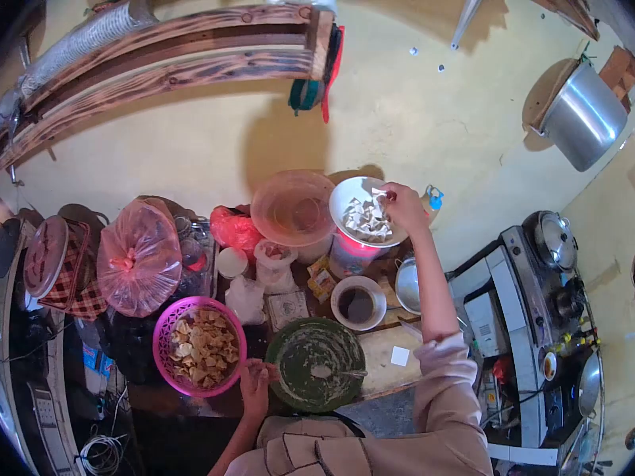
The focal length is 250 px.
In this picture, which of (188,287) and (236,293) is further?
(188,287)

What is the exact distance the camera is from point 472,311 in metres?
1.424

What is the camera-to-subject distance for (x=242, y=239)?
1.945 ft

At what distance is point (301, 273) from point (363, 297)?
39.3 centimetres

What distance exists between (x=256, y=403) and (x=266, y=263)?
12.86 inches

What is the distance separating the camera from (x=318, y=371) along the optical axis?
0.587 m

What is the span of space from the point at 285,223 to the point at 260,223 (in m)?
0.063

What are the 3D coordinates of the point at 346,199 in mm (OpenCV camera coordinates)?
(69, -90, 574)

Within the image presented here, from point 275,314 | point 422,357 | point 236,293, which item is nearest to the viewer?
point 422,357

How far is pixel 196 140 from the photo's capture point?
0.509 meters

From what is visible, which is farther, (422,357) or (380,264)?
(380,264)

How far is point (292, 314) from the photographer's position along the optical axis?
61.5 cm

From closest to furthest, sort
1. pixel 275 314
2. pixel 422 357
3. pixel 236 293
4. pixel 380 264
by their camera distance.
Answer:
pixel 422 357
pixel 236 293
pixel 275 314
pixel 380 264

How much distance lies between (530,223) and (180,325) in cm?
168.1

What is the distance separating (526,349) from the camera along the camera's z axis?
0.862 m

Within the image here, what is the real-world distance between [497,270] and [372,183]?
1096mm

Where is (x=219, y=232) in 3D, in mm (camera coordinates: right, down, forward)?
(-276, -15, 648)

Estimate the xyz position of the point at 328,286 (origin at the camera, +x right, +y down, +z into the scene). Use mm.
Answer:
(33, 146, 719)

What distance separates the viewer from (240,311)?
22.01 inches

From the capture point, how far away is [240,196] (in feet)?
2.310

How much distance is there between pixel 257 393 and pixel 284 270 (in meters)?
0.335

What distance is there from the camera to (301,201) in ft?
1.991
